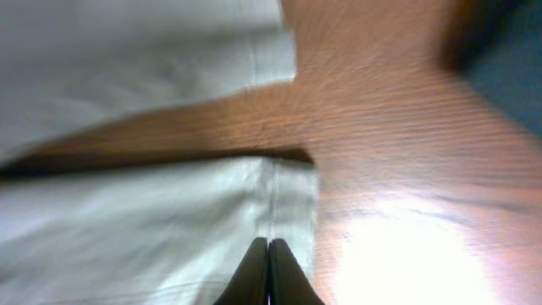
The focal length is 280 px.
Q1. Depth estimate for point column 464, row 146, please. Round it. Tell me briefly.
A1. About 15 cm from the camera.

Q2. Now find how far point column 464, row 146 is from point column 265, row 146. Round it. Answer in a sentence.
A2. My estimate is 11 cm.

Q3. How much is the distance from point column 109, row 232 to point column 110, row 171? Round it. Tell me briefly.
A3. About 4 cm.

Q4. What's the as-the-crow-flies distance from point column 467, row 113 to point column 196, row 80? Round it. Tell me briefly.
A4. 14 cm or so.

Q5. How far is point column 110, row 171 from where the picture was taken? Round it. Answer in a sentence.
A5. I'd say 15 cm.

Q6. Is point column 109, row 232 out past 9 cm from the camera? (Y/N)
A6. Y

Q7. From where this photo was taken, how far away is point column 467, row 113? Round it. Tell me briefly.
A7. Estimated at 14 cm.

